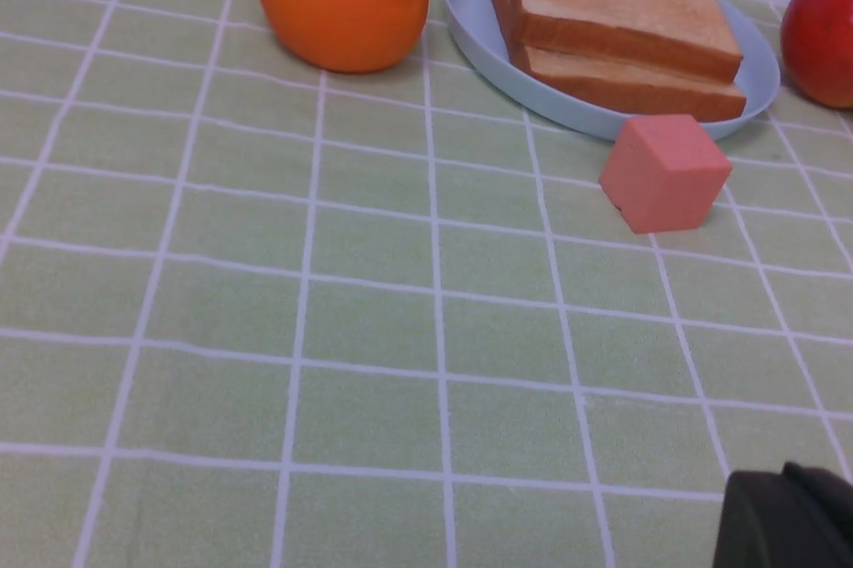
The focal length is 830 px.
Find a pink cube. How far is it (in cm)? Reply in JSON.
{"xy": [664, 170], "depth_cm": 33.2}
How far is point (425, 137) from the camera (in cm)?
36.5
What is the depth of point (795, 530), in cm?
9.8
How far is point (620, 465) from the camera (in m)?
0.270
